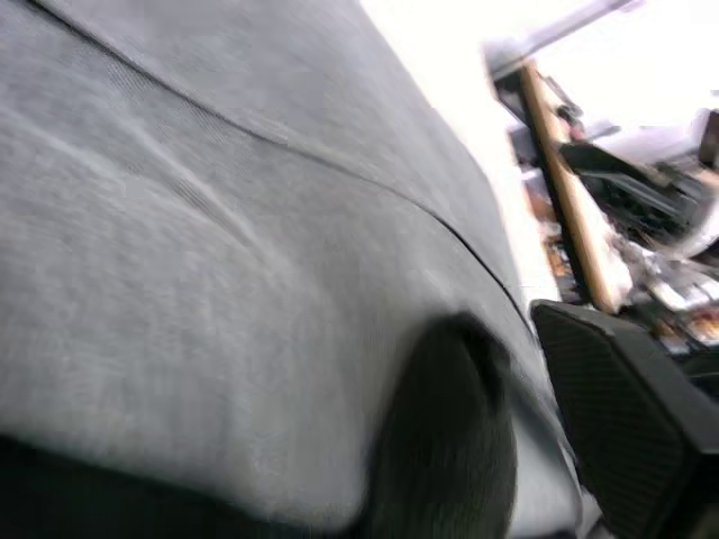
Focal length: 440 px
Going by depth from the camera, is point 103,308 the nearer one relative to point 617,385? (yes/no)
no
So how far away from us is point 18,103 in this picture? Round it. Reply in plain English.
As far as I can tell, point 18,103 is 0.10 m from the camera.
How far does the camera sit from point 282,383? Round it. Reply in plain English.
From the lens, point 282,383 is about 0.11 m away.
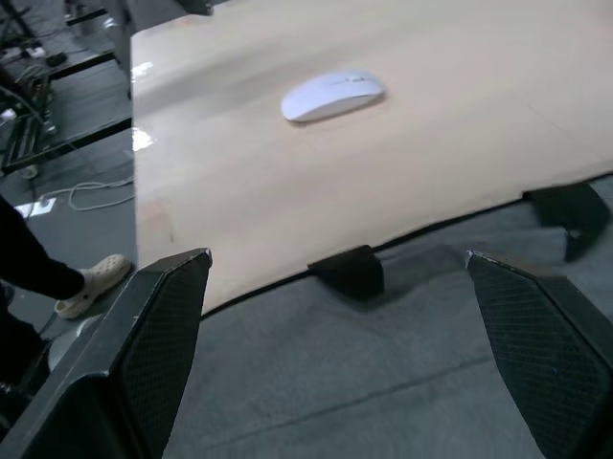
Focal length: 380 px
Going by depth from the camera, is point 231,419 the nearer one relative to point 136,331? (yes/no)
no
So how far away from us is point 158,360 in this picture? Round it. Reply in plain English.
As far as I can tell, point 158,360 is 0.07 m from the camera.
How far does the camera sit from point 514,392? Round it. Reply in plain English.
From the lens, point 514,392 is about 0.08 m away.
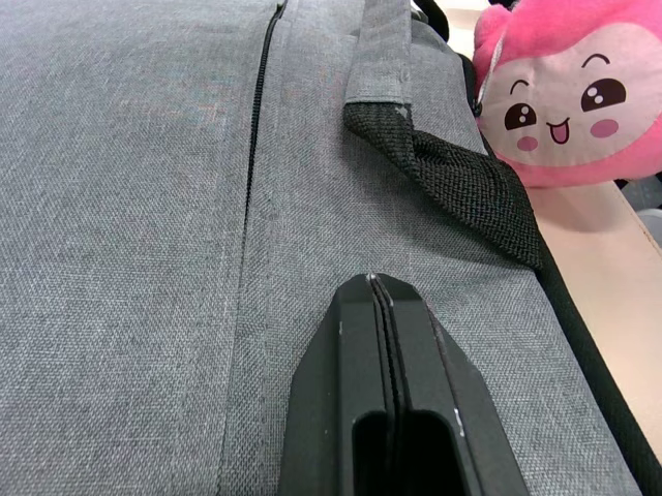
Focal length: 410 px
So how far away from us is point 155,264 in this picture? Round it. Reply in plain English.
As far as I can tell, point 155,264 is 0.10 m from the camera.
How far does the camera sit from point 295,41? Round it. Reply in plain English.
From the lens, point 295,41 is about 0.15 m away.
